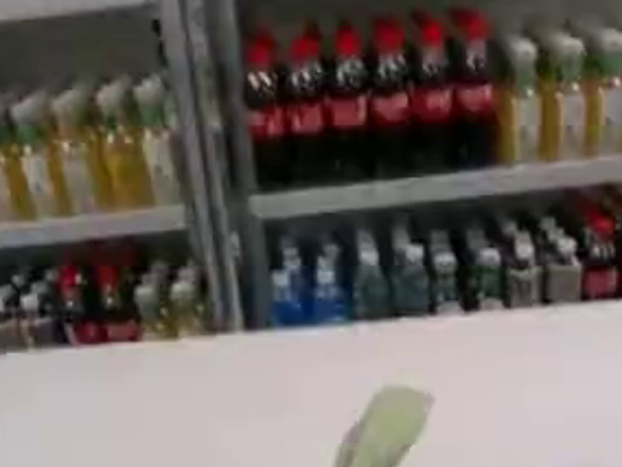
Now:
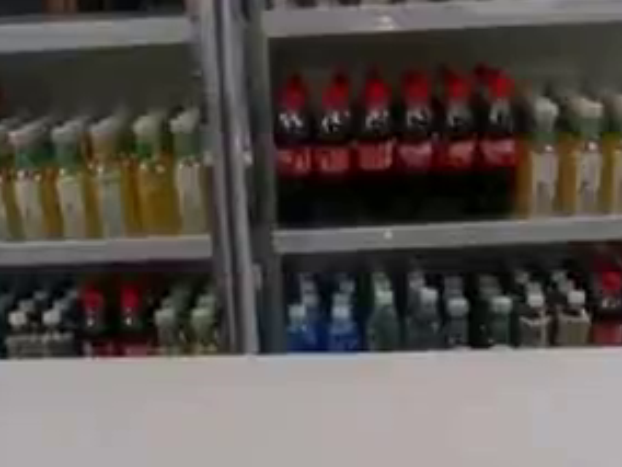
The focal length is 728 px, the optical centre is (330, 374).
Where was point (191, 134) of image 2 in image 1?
[157, 101]
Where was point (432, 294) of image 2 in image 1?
[418, 251]
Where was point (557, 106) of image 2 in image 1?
[536, 46]
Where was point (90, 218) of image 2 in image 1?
[60, 195]
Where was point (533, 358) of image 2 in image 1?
[519, 316]
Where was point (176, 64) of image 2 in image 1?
[137, 28]
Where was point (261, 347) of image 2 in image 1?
[246, 320]
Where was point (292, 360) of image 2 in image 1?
[276, 337]
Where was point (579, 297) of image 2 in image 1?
[569, 244]
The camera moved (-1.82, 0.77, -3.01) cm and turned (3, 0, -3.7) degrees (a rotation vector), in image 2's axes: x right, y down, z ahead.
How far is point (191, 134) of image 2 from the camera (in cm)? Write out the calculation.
Match in image 1: (157, 101)
Lens distortion: small
Without the rotation = (157, 101) rotated by (-3, 0, 3.7) degrees = (177, 133)
Disparity in x = 177 - 191 = -14 px
Pixels from centre = 177 - 330 = -153 px
Depth = (focal length · move right - pixels from centre · move ahead) / disparity = (728 · (-1.82) - (-153) · (-3.01)) / (-14) = (-1324.96 - 460.53) / (-14) = -1785.49 / (-14) = 127.5 cm
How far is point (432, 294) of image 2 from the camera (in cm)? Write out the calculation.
Match in image 1: (418, 251)
Lens distortion: small
Without the rotation = (418, 251) rotated by (-3, 0, 3.7) degrees = (424, 296)
Disparity in x = 424 - 432 = -8 px, too small to triangulate
Depth ≈ 133.4 cm
